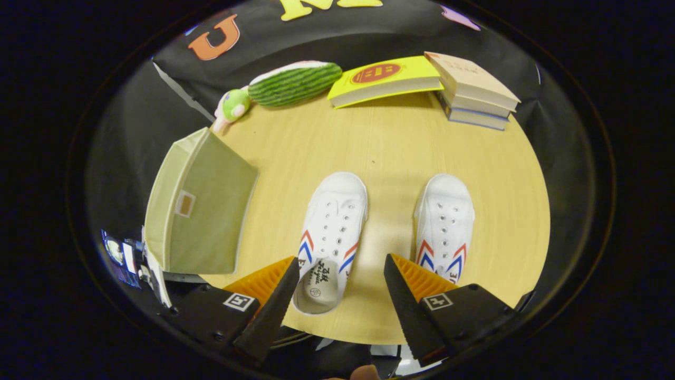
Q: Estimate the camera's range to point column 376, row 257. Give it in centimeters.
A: 22.5 centimeters
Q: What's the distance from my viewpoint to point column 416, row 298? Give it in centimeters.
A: 7.5 centimeters
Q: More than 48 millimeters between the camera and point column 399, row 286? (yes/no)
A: yes
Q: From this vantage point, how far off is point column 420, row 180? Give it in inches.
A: 10.4 inches
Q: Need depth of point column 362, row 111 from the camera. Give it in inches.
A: 14.5 inches
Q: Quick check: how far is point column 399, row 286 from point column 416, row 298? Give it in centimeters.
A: 2.5 centimeters
